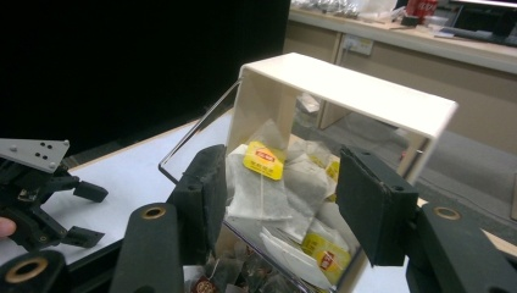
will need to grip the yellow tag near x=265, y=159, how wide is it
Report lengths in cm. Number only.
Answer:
2.7
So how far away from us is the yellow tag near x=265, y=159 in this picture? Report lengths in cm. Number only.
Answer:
18.5
